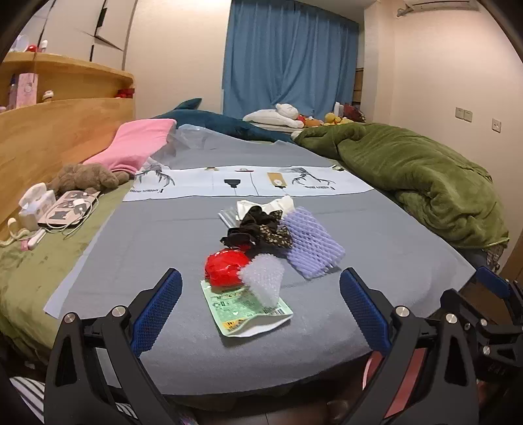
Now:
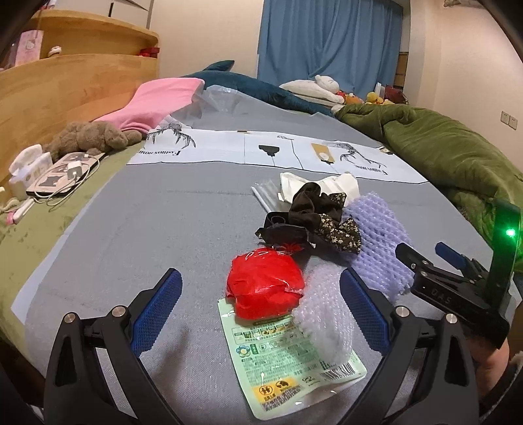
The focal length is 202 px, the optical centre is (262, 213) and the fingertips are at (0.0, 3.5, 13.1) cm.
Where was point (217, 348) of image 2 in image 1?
[201, 306]
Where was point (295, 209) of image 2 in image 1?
[243, 224]
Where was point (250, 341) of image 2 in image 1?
[220, 300]
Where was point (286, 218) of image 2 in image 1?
[239, 230]
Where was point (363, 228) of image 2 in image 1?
[293, 231]
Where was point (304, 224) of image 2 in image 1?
[249, 232]
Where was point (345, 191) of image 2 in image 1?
[284, 208]
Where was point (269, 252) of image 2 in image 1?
[229, 251]
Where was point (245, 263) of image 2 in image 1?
[215, 258]
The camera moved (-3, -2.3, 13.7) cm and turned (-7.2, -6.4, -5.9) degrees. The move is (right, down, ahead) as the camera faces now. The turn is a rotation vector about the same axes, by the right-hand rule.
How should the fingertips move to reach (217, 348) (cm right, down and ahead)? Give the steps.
Same point in image 1: (201, 306)
Lens distortion: too large to triangulate
Depth ≈ 13.7 cm
Right of the camera ≈ -3.7 cm
Down from the camera ≈ 11.3 cm
Offset = (right, down, depth) − fingertips = (-3.7, 11.3, 13.7) − (0.0, 3.5, 13.1) = (-3.7, 7.8, 0.6) cm
Between the fingers? no
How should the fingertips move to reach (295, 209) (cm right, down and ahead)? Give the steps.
Same point in image 1: (243, 224)
Lens distortion: small
Without the rotation = (243, 224) rotated by (7.2, 6.4, 5.9) degrees = (266, 198)
Parallax in x = 266 − 295 = -29 px
Pixels from centre = 266 − 262 = 4 px
Depth = (focal length × move right − pixels from centre × move ahead) ÷ parallax = (202 × (-3) − 4 × 13.7) ÷ (-29) = (-606 − 54.8) ÷ (-29) = -660.8 ÷ (-29) = 22.8 cm
Right of the camera = (x − centre x) × depth ÷ focal length = (295 − 262) × 22.8 ÷ 202 = 3.7 cm
Down from the camera = (y − centre y) × depth ÷ focal length = (209 − 213) × 22.8 ÷ 202 = -0.5 cm
Offset = (right, down, depth) − fingertips = (3.7, -0.5, 22.8) − (0.0, 3.5, 13.1) = (3.7, -4.0, 9.7) cm
Between the fingers? no
